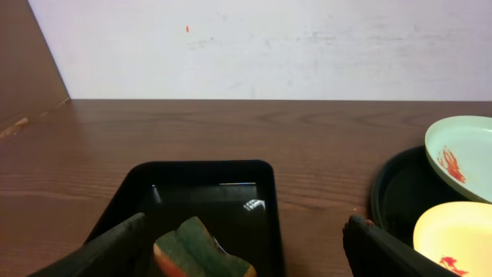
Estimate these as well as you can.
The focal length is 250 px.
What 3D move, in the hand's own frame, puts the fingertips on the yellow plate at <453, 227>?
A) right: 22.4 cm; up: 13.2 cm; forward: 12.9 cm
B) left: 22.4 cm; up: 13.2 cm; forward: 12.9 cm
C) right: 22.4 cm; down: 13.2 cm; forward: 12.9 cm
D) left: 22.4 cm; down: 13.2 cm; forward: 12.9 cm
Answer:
C
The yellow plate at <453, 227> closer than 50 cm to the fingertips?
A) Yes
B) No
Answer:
A
